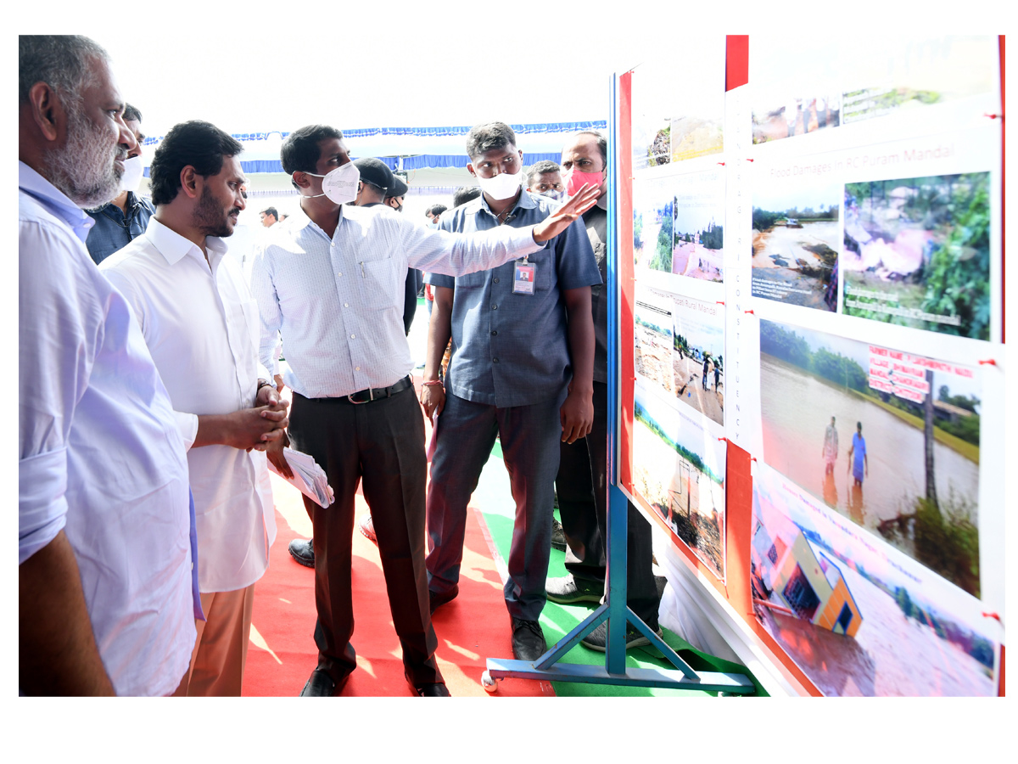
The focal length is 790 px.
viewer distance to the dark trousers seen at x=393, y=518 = 241 centimetres
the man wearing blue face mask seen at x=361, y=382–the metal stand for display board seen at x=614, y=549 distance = 90 centimetres
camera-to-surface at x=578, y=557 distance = 320 centimetres
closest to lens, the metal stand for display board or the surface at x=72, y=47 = the surface at x=72, y=47
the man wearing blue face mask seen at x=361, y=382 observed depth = 231 centimetres
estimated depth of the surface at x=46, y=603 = 124 centimetres
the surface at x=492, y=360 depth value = 268 centimetres
